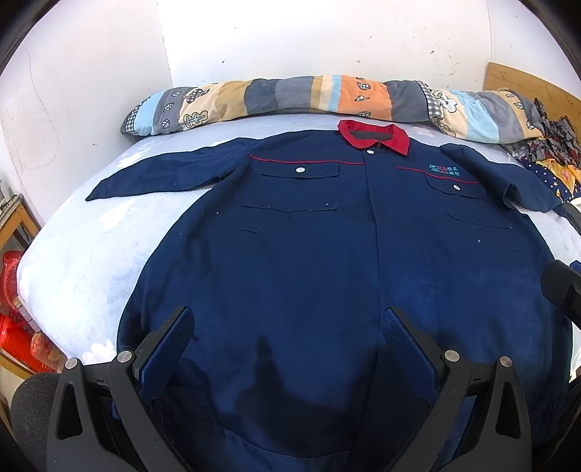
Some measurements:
Input: Could you tell me how far apart the point at (283, 168) and the point at (309, 323) really are? I need it in centimetres. Just the number.
Output: 27.2
Input: What's the range from the camera to the point at (425, 320)? I need it in centimetres. Just the number.
Output: 16.3
Input: Taking depth into account, what's the distance between the point at (230, 102) and the point at (425, 320)? I need it in centimetres. Just the number.
Output: 82.7
